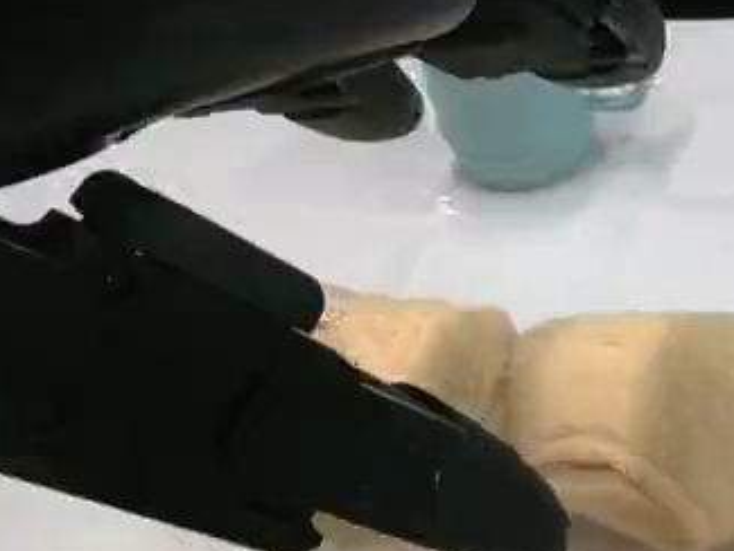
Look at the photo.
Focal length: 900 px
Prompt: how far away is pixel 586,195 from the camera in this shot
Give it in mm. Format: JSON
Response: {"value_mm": 391}

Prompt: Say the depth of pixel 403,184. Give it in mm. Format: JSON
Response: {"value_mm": 453}

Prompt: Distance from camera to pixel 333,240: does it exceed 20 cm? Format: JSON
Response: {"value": true}

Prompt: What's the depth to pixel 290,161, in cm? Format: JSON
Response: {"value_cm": 51.2}

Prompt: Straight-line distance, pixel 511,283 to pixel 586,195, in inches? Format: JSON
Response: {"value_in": 2.5}

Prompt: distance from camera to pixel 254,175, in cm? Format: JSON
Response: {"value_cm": 51.3}

